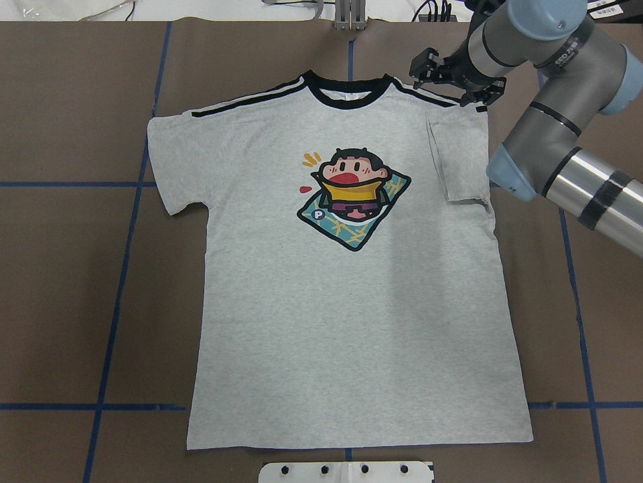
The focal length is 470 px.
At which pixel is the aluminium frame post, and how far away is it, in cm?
(349, 15), 99.2 cm
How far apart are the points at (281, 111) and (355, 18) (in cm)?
26.3
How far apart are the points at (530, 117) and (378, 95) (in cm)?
43.5
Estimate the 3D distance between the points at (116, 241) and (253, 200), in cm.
25.6
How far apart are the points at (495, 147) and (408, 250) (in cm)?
28.3
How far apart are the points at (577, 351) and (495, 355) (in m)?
0.14
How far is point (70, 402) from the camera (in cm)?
75.6
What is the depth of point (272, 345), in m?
0.79
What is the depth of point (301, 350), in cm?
78.7
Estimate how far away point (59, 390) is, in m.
0.76
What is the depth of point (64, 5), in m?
1.17
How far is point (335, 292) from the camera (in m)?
0.82
